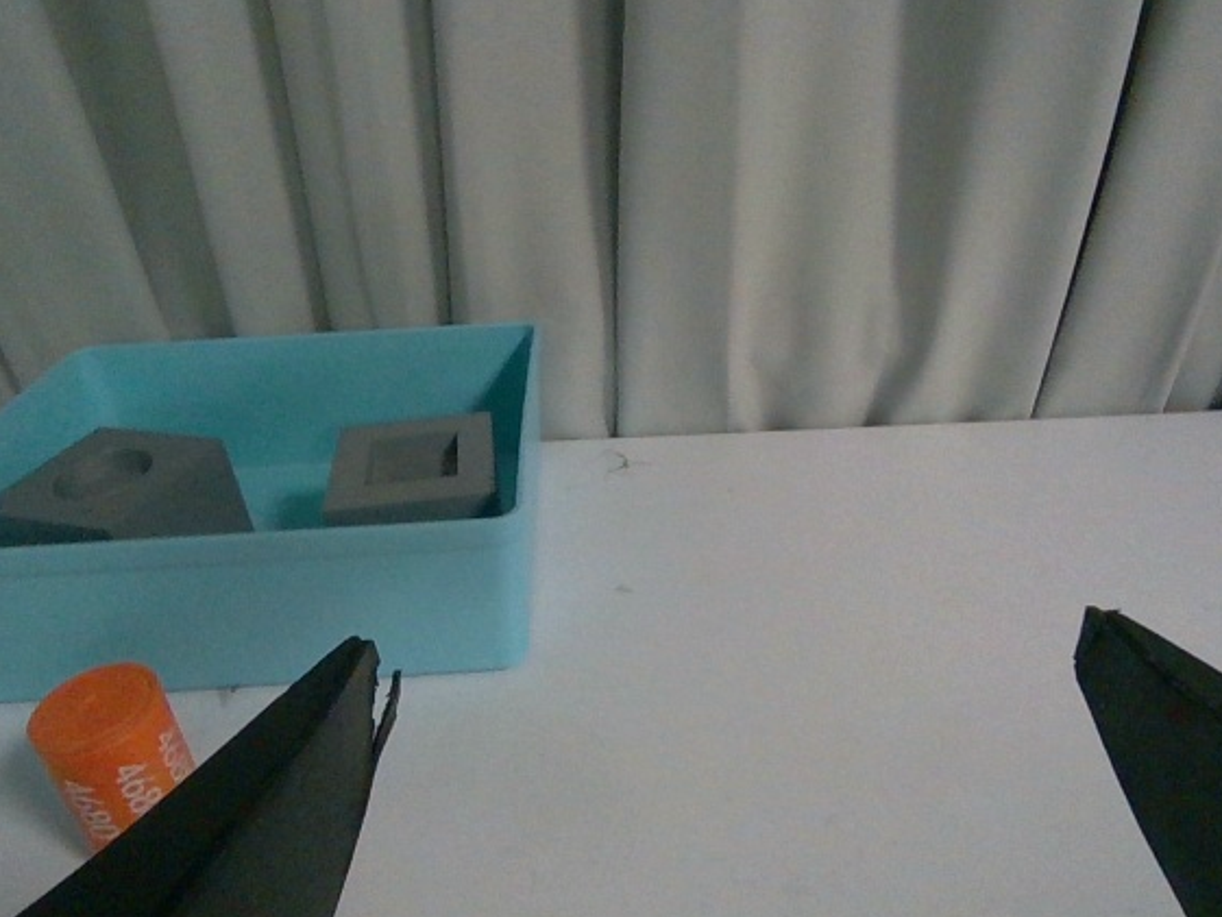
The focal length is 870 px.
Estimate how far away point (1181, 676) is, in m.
0.081
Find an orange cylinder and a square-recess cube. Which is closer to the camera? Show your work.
Orange cylinder: pixel (107, 739), depth ≈ 32.4 cm
Square-recess cube: pixel (432, 467), depth ≈ 49.1 cm
Compare the depths: 32.4 < 49.1
Closer: orange cylinder
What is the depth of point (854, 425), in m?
0.669
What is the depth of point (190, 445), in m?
0.503
